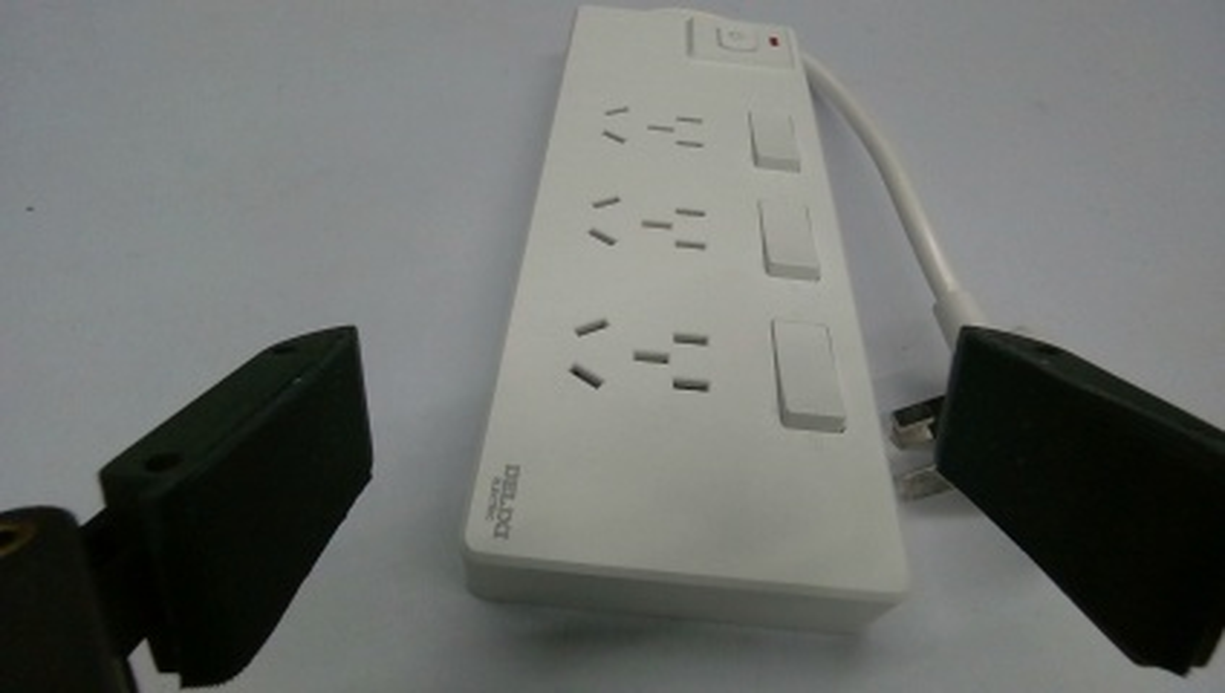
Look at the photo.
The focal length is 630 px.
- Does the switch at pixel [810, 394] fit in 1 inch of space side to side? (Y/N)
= Y
